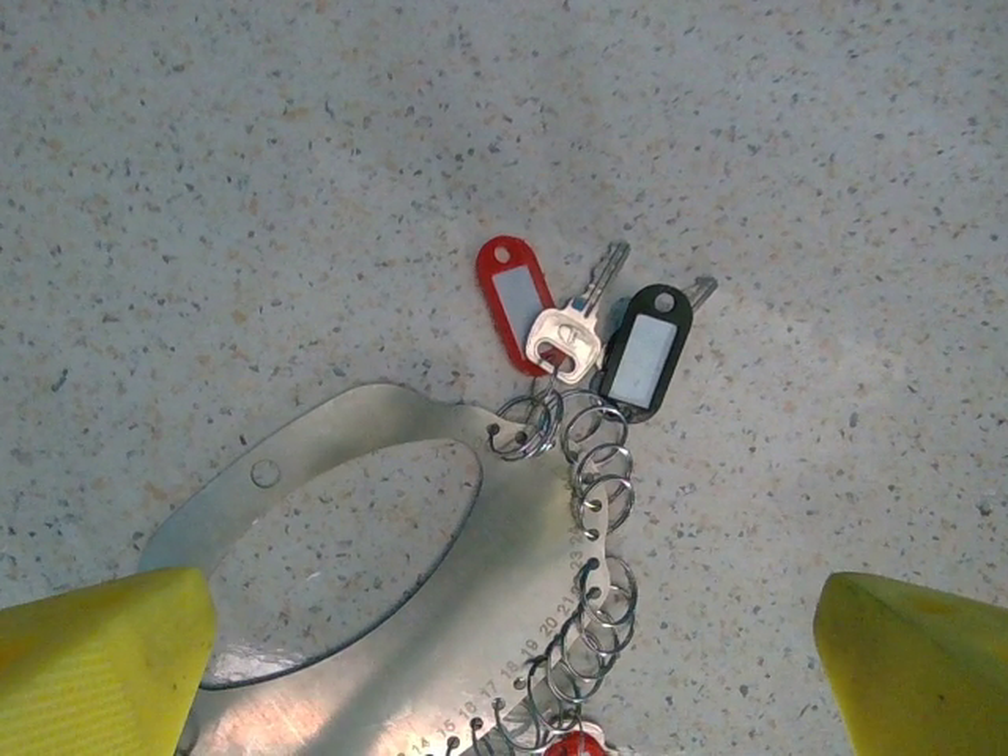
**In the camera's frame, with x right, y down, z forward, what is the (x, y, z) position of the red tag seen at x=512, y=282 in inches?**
[0.1, -1.3, 8.2]

